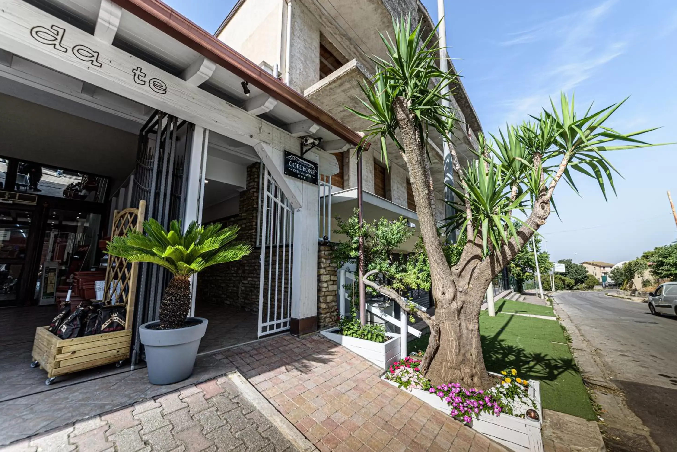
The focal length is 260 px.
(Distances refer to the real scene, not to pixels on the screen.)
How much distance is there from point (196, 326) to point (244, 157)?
13.4 ft

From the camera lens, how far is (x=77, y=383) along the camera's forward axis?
2503 millimetres

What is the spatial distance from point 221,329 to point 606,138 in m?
6.10

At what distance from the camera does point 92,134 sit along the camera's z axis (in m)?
5.03

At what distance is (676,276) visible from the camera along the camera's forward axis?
18888 mm

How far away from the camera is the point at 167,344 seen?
2.54 metres

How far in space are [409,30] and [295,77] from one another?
437cm

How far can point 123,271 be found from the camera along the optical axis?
11.3ft

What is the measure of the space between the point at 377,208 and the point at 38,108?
7.35 m

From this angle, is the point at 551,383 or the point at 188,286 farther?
the point at 551,383

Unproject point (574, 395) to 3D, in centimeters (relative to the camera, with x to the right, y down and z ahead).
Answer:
(353, 254, 388)

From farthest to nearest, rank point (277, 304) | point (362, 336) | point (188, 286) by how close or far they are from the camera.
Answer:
point (277, 304) → point (362, 336) → point (188, 286)

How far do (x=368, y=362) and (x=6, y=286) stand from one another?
8.24m

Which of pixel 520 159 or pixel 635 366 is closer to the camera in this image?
pixel 520 159

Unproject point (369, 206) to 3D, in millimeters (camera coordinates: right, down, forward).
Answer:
(954, -605, 7972)

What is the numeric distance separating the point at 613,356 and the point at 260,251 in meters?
8.61

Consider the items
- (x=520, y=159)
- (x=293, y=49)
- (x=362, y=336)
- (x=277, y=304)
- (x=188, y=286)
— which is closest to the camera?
(x=188, y=286)

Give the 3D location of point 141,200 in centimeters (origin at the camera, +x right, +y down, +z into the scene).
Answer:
(-245, -32, 325)

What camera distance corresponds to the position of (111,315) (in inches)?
115

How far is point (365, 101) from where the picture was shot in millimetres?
6676

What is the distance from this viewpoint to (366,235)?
15.6 feet

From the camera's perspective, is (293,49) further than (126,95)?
Yes

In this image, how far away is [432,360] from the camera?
3.47 m
